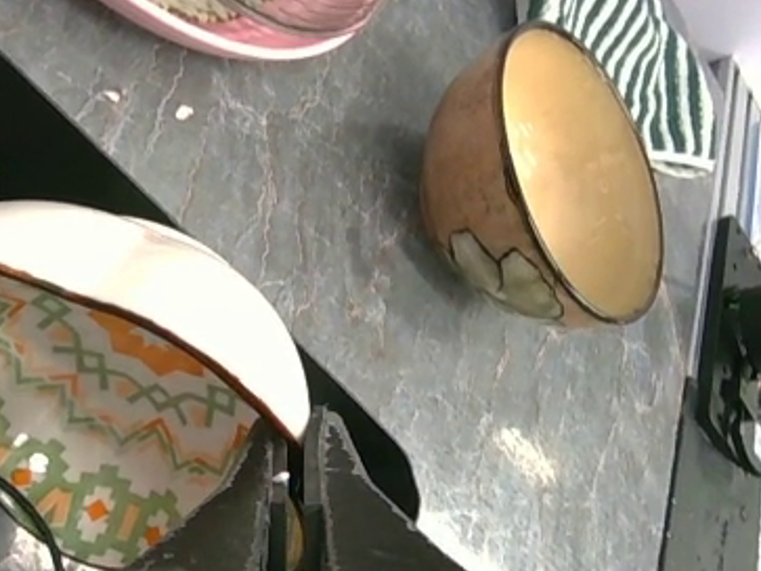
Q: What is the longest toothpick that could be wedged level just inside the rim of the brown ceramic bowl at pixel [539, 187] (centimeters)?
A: 12.4 cm
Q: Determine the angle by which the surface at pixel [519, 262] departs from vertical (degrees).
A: 6°
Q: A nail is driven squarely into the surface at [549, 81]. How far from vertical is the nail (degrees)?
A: 47°
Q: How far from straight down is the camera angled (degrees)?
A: 51°
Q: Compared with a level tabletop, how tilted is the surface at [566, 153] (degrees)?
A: 47°
